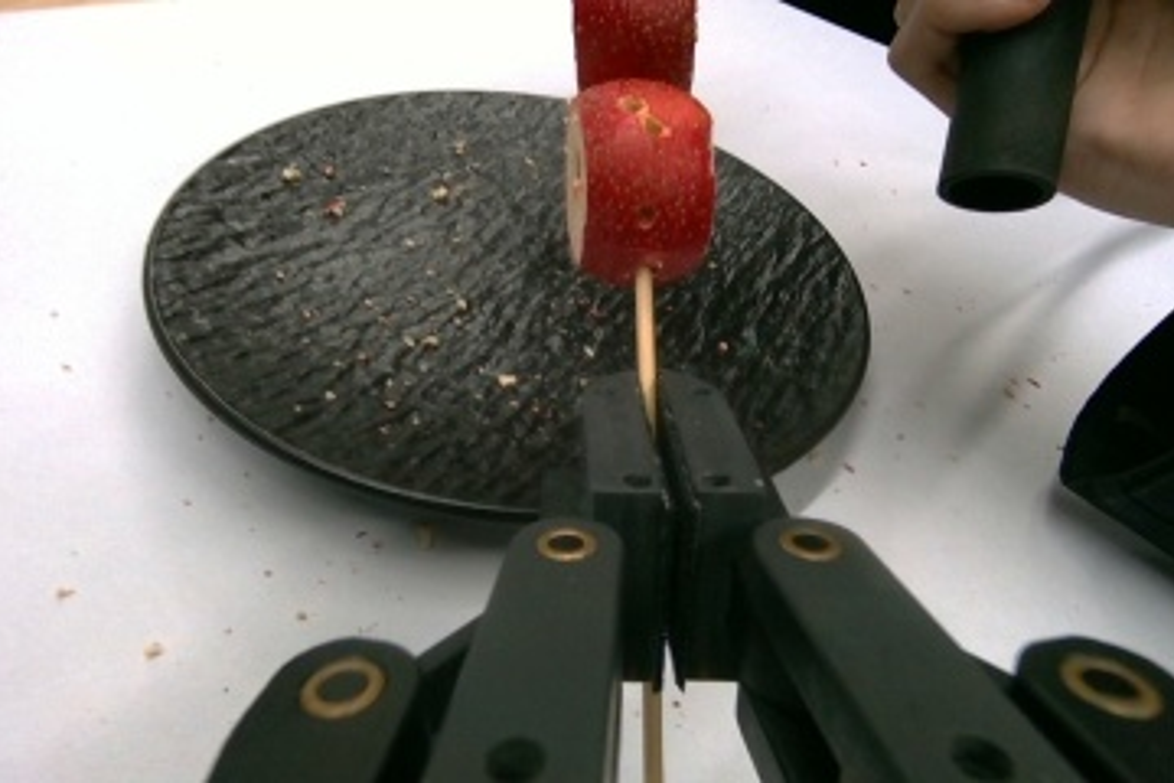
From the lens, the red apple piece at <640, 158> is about 11.3 cm away.
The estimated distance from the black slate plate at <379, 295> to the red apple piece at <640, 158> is 11.6 cm.
